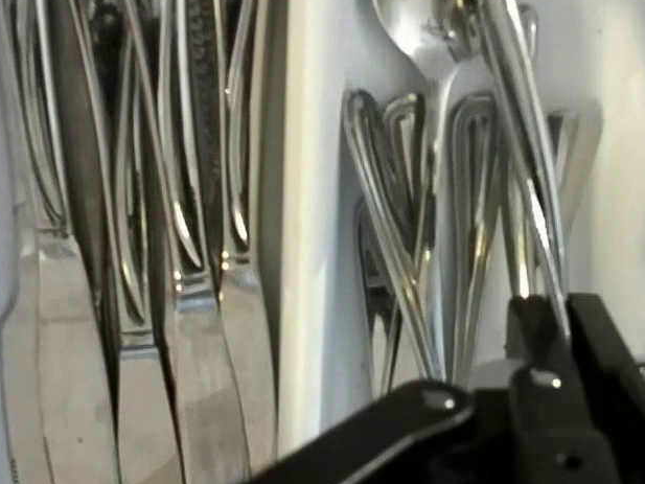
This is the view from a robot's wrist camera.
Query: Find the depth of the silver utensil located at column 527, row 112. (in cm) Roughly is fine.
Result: 19 cm
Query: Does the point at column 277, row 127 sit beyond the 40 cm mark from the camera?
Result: Nope
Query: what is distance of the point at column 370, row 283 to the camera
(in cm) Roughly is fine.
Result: 21 cm
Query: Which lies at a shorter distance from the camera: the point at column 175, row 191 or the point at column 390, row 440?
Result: The point at column 390, row 440
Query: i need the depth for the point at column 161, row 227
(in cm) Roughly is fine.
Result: 20 cm
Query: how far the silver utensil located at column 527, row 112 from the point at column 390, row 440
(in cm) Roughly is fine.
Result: 11 cm
